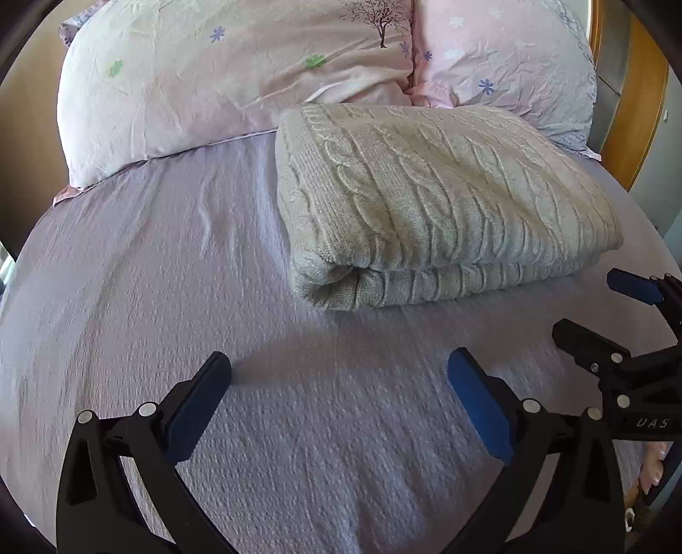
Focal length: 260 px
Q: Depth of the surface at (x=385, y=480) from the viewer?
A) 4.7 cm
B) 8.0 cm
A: B
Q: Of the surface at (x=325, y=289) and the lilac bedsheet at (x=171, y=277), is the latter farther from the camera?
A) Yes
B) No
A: A
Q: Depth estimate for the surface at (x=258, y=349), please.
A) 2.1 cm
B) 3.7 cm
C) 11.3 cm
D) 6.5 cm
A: C
